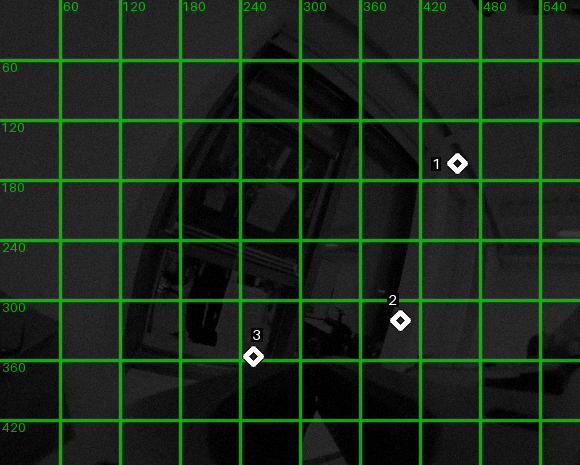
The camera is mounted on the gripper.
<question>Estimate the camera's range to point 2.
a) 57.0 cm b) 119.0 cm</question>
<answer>b)</answer>
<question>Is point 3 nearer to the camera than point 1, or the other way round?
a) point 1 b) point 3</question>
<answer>b)</answer>
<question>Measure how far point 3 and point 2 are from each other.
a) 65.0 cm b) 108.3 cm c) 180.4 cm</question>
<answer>b)</answer>
